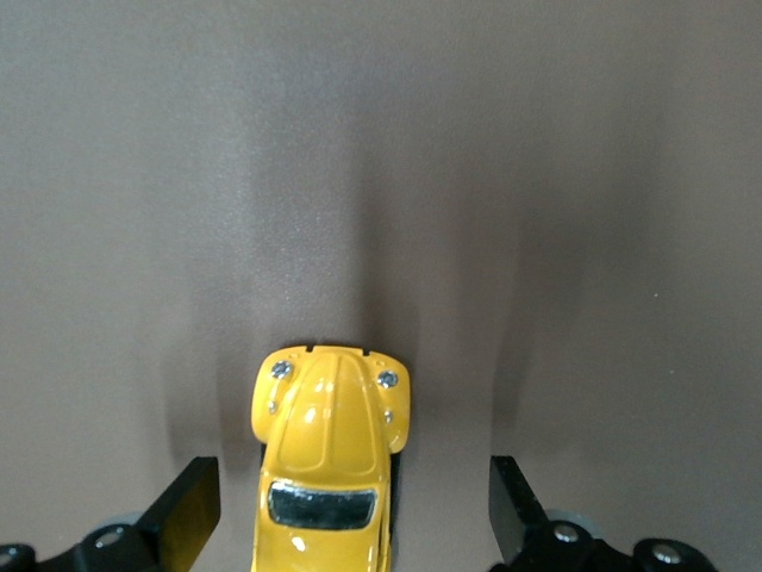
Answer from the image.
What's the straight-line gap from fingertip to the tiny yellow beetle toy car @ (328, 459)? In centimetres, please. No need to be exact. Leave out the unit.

4

